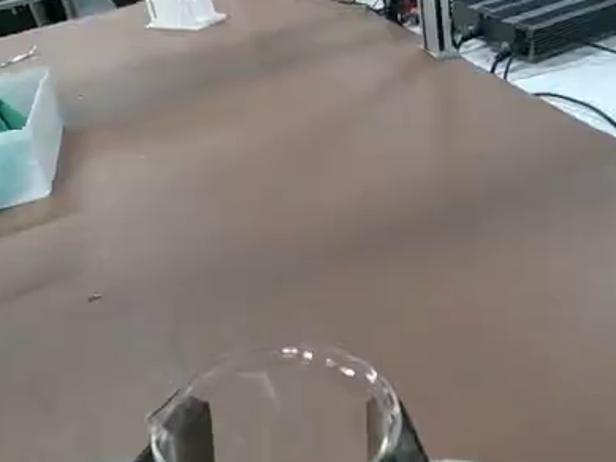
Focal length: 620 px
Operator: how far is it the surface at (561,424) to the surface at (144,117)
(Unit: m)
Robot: about 0.821 metres
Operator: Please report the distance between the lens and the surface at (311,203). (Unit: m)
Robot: about 0.672 metres
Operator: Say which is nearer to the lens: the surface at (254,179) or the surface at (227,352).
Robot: the surface at (227,352)
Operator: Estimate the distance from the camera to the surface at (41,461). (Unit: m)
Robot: about 0.442 metres
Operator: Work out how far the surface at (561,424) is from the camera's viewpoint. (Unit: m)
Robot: about 0.381 metres
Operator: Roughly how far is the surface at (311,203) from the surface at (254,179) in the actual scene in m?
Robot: about 0.106 metres
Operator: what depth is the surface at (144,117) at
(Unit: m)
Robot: about 1.011 metres
